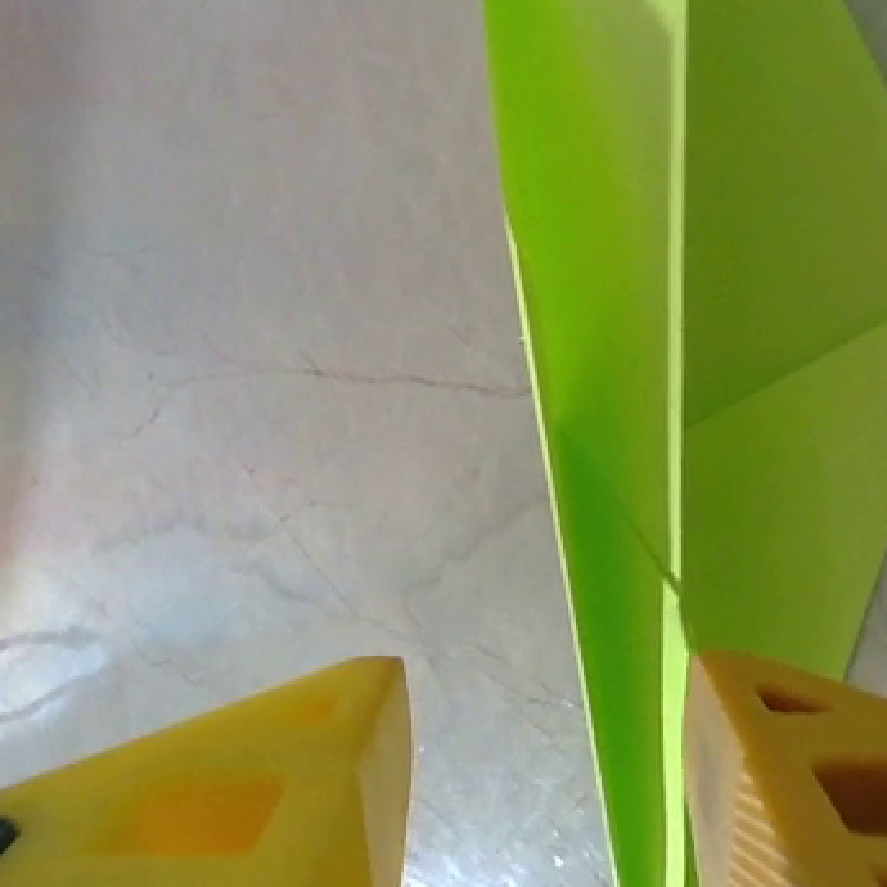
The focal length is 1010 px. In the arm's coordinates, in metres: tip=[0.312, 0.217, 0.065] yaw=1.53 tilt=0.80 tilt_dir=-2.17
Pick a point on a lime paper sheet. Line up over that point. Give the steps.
Lime paper sheet: pixel (749, 268)
Going straight down, the gripper lands at: (803, 576)
Error right in the picture: about -0.007 m
Error up in the picture: about 0.040 m
Picture right, in the arm's axes = (cos(yaw), sin(yaw)) = (cos(1.53), sin(1.53)) = (0.041, 0.999)
Picture up, in the arm's axes = (-sin(yaw), cos(yaw)) = (-0.999, 0.041)
Move = error right * picture right + error up * picture up = -0.007 * (0.041, 0.999) + 0.040 * (-0.999, 0.041) = (-0.040, -0.005) m
Target = tip + move = (0.312, 0.217) + (-0.040, -0.005) = (0.272, 0.212) m
Length of the move = sqrt((-0.040)^2 + (-0.005)^2) = 0.040 m
Lined up already (within 0.02 m)? 0.040 >= 0.02, so no
